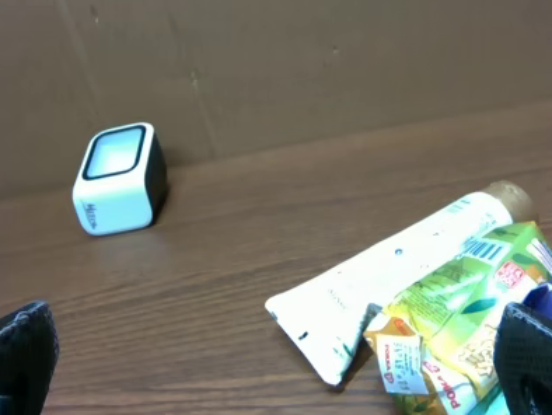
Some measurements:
State the distance between the gripper fingertips and the packet at (432, 331). Answer in inches. Digits only. 7.8
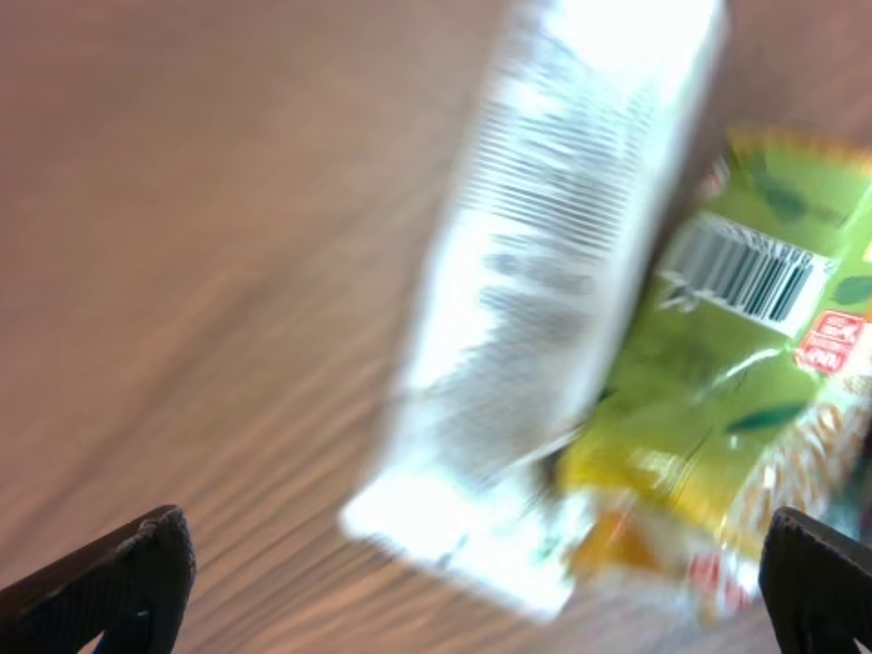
State the distance between the gripper fingertips and the packet at (720, 438). Answer in inches. Digits only. 3.7
